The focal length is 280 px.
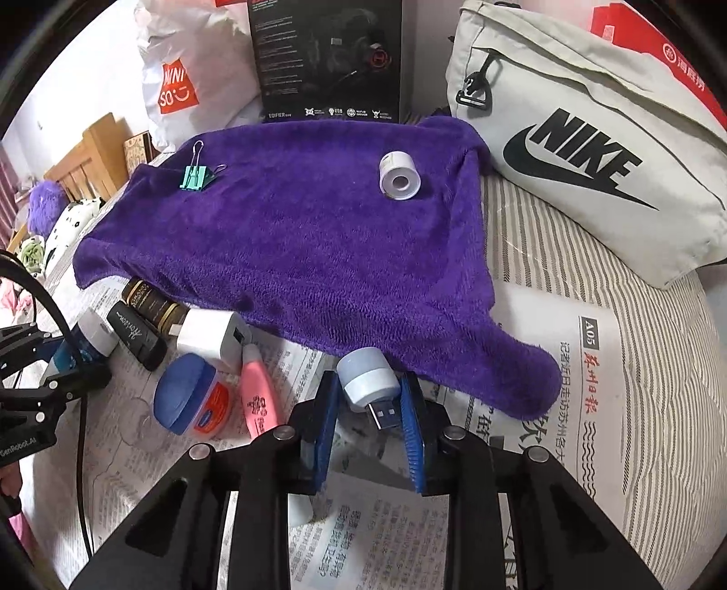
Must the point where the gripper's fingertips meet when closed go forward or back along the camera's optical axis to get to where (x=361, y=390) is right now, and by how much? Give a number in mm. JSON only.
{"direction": "back", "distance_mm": 23}

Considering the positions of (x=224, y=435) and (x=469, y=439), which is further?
(x=224, y=435)

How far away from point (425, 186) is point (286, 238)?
11.7 cm

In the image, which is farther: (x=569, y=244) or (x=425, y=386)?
(x=569, y=244)

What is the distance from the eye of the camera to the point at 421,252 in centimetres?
16.7

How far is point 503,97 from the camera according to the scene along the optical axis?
0.17 m

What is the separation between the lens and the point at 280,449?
6.7 cm

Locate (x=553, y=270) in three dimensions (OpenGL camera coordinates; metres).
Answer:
(0.131, 0.028, -0.167)

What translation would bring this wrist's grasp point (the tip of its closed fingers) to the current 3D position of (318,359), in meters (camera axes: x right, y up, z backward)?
(-0.026, 0.012, -0.007)

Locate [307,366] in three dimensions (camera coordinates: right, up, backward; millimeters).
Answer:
(-31, -28, -134)

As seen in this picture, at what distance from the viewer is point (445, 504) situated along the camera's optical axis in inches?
3.69

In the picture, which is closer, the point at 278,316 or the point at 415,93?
the point at 278,316

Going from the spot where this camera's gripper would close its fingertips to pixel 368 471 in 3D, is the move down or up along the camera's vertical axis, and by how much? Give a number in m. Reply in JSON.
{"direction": "down", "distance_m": 0.033}

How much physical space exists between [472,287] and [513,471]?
73mm

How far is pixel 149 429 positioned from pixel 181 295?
8.4cm

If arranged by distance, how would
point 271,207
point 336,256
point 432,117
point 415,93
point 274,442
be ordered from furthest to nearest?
1. point 415,93
2. point 432,117
3. point 271,207
4. point 336,256
5. point 274,442

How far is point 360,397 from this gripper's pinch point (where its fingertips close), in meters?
0.03

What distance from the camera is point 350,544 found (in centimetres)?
8.4

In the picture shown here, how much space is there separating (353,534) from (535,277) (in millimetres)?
179

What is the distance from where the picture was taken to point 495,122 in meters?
0.19

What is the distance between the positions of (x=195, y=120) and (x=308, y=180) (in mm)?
271

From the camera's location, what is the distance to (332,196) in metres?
0.20

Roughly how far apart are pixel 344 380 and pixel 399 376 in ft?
0.10

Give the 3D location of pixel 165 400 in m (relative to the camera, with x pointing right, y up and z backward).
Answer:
(-0.084, -0.037, -0.088)

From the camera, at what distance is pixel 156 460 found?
0.10 meters

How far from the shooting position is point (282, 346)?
14.0cm

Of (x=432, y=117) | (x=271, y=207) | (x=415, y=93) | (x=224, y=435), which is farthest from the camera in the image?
(x=415, y=93)
